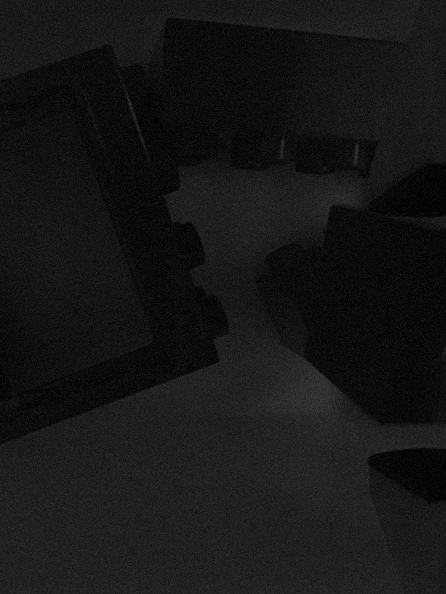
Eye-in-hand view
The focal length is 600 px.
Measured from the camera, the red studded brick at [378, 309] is 97 millimeters away.
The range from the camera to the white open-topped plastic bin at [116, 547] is 91 millimeters.
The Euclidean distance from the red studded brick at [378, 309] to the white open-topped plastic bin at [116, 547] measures 57 millimeters.
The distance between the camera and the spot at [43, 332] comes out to 144 millimeters.
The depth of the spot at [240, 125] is 115 millimeters.
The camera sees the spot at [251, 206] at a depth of 151 millimeters.
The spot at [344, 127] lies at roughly 120 millimeters from the camera.
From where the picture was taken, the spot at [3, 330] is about 142 millimeters away.
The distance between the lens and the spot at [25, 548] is 89 millimeters.
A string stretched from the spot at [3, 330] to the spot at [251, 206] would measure 68 millimeters.
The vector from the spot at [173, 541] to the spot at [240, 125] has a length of 76 millimeters.
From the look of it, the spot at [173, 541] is 94 millimeters from the camera.
